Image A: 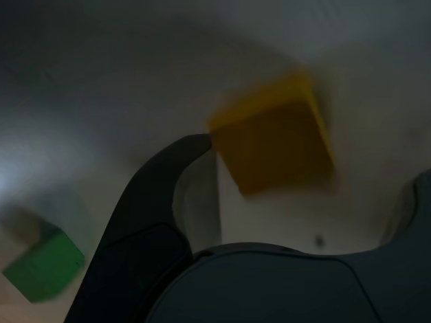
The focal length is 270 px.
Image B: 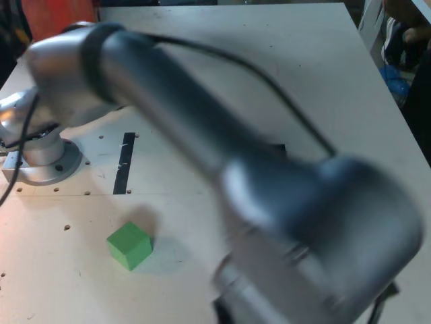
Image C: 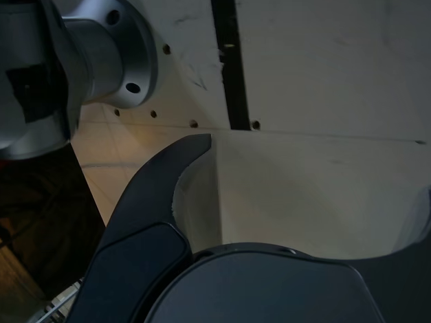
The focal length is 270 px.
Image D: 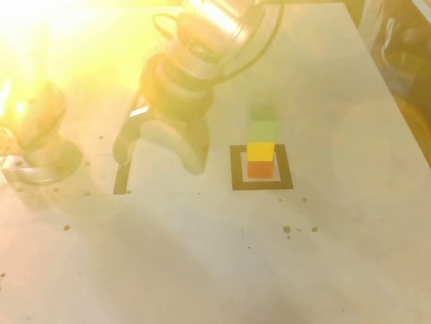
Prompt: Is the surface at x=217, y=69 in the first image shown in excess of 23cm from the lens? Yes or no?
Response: no

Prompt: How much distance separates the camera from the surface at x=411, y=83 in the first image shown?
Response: 11.4cm

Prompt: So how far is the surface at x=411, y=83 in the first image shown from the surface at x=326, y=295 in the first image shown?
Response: 10.7cm

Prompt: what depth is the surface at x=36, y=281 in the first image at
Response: 20.9cm

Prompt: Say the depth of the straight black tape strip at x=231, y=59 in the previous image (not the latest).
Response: 21.0cm

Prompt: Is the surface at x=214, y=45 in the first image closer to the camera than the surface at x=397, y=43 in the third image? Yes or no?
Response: yes

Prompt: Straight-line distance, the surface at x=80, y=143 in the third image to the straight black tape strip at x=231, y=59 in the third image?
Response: 27.9cm

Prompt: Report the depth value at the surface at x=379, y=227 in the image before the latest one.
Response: 20.8cm

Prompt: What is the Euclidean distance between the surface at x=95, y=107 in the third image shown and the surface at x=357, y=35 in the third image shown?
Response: 29.0cm

